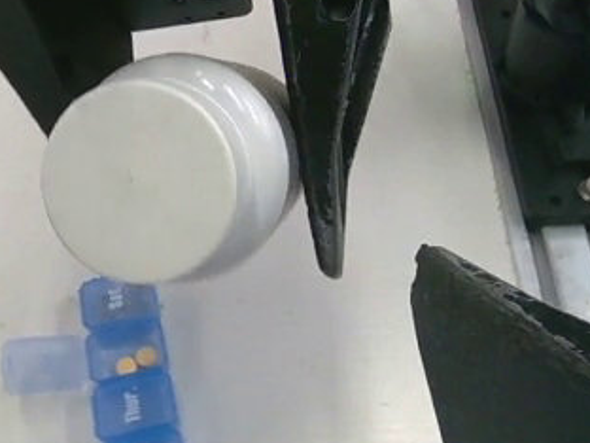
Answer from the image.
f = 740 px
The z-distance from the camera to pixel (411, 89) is 46.5 cm.
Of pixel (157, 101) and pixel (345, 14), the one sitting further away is pixel (345, 14).
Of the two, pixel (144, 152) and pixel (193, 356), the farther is pixel (193, 356).
